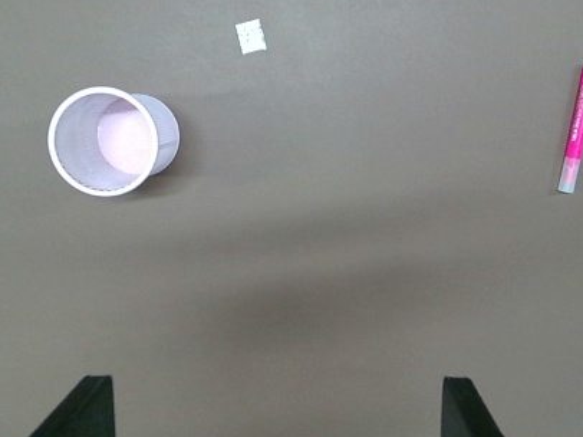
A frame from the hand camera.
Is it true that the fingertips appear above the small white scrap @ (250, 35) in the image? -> no
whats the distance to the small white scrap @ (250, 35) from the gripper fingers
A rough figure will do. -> around 427 mm
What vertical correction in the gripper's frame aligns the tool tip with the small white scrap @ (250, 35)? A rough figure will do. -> 167 mm up
